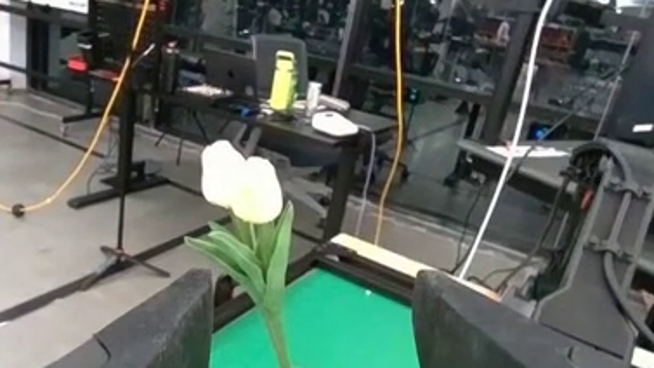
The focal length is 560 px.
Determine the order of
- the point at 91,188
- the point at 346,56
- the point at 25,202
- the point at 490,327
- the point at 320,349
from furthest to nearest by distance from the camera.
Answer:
the point at 346,56 → the point at 91,188 → the point at 25,202 → the point at 320,349 → the point at 490,327

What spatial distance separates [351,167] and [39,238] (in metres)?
1.568

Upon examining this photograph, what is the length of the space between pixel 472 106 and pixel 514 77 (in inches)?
91.09

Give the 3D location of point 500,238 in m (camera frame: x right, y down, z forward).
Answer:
(1.026, 0.334, 3.527)

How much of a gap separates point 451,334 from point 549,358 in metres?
0.014

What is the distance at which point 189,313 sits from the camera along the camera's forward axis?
0.276ft

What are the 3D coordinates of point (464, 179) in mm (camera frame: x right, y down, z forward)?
(889, -23, 3873)

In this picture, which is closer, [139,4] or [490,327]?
[490,327]

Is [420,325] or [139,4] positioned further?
[139,4]

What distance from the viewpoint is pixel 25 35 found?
15.362ft

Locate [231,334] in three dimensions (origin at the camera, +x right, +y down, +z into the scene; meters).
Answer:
(-0.126, 0.197, 0.721)

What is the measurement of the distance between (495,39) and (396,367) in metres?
3.251

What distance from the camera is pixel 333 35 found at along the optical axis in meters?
3.819

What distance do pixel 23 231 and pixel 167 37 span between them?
120.9 centimetres

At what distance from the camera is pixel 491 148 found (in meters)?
1.448

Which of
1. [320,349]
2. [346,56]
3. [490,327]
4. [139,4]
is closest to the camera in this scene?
[490,327]

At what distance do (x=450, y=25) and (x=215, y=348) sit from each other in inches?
132.15

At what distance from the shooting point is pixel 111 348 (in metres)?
0.070

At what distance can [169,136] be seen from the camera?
447.0 cm

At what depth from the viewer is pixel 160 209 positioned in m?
3.256

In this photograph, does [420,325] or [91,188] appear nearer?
[420,325]

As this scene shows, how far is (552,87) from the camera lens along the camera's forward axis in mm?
3511

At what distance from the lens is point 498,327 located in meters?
0.088
